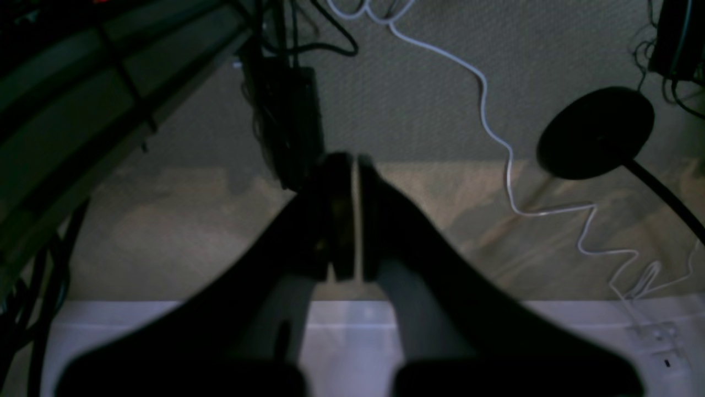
Input: Depth reading at point <305, 153>?
Output: About 625 mm
Input: Find the distance between point <596, 29> and the camera.
Output: About 523 mm
Input: For this image, determine the depth of point <358, 58>.
Output: About 541 mm
Input: Please determine how far apart point <596, 29> and point <118, 242> are.
Output: About 1236 mm
Input: Estimate the camera's range to point <194, 267>.
Output: About 950 mm
Input: Distance to point <677, 302> exceeds distance to point <478, 78> by how much?
Output: About 547 mm
